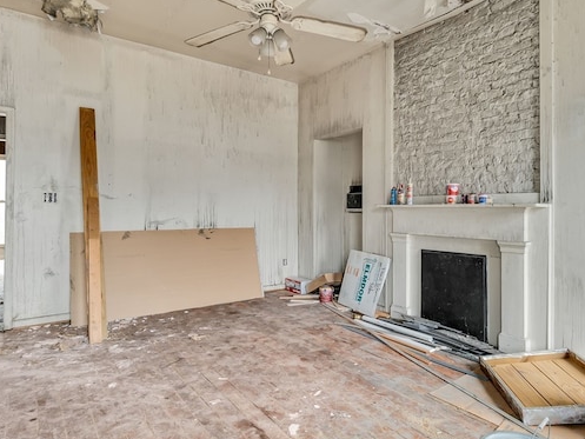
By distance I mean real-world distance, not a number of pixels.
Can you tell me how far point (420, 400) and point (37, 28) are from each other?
5.12m

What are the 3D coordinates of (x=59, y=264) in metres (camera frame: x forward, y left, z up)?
(4.31, 2.55, -0.49)

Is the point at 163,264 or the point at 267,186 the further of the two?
the point at 267,186

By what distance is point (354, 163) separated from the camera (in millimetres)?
5499

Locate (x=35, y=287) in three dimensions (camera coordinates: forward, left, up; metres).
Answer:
(4.21, 2.73, -0.73)

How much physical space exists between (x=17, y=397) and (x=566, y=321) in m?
3.99

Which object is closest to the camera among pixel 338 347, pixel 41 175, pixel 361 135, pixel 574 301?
pixel 574 301

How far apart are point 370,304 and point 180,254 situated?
2.47 metres

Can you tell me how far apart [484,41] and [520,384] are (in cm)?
291

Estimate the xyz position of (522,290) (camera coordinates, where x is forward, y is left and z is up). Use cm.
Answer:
(294, -193, -59)

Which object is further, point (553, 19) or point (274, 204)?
point (274, 204)

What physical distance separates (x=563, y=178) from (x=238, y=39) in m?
3.65

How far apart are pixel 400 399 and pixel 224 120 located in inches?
165

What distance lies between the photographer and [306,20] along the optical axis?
2.29m

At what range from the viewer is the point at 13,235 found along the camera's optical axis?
4092mm

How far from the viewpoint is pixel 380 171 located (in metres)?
4.45

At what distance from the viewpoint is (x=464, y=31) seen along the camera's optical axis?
3414 millimetres

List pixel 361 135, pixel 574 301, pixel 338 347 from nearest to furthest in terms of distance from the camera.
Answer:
1. pixel 574 301
2. pixel 338 347
3. pixel 361 135

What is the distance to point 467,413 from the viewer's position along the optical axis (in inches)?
86.2

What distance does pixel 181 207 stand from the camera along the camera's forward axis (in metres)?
5.01

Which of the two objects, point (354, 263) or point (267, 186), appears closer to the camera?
point (354, 263)

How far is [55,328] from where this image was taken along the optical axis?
4.07m

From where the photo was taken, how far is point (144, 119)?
4.74 m
